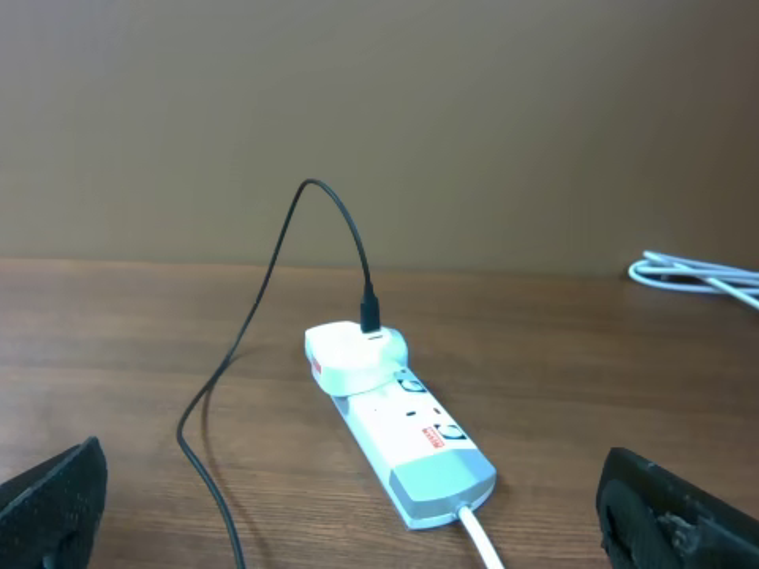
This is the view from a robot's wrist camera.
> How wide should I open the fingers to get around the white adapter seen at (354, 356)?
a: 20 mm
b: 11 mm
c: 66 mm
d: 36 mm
c
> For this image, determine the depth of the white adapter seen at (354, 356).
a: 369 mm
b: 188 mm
a
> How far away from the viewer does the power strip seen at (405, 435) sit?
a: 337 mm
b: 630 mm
a
